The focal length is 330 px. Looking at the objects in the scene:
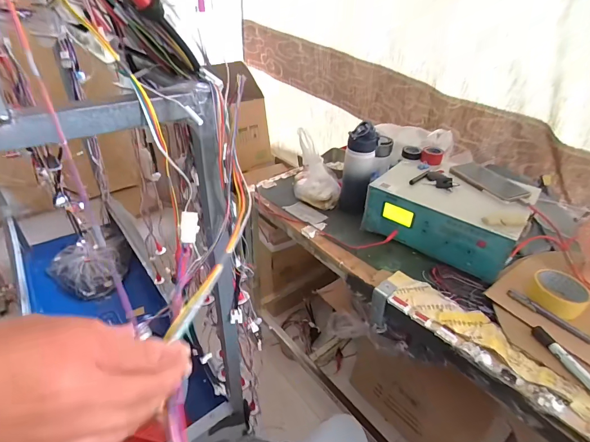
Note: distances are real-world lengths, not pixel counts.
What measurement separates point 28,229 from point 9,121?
7.870ft

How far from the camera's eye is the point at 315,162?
0.91m

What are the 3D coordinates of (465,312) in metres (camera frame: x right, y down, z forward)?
(0.316, 0.169, 0.607)

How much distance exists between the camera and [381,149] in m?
0.85

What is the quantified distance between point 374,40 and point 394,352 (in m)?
1.03

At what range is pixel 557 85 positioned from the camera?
33.18 inches

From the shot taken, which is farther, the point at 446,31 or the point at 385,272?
the point at 446,31

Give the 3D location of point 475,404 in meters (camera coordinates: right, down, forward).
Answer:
(0.464, 0.470, 0.841)

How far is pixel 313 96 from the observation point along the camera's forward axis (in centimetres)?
148.3

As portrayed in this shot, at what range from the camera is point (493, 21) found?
2.856 ft

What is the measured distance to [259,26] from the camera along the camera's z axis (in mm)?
1570

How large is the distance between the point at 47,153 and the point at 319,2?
1.17 m

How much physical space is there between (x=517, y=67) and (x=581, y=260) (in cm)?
53.3

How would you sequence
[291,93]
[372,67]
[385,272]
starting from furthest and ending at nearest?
1. [291,93]
2. [372,67]
3. [385,272]

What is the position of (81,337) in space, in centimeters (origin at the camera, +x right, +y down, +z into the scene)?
(-11.8, 6.5, 18.2)

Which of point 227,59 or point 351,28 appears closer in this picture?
point 351,28

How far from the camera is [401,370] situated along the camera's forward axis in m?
0.96

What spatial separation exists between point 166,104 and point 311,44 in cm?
119.6

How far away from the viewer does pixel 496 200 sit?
27.55 inches

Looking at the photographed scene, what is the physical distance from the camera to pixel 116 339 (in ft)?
0.63

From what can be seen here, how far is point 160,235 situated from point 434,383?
943 millimetres

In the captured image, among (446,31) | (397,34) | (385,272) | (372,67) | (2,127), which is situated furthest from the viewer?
(372,67)
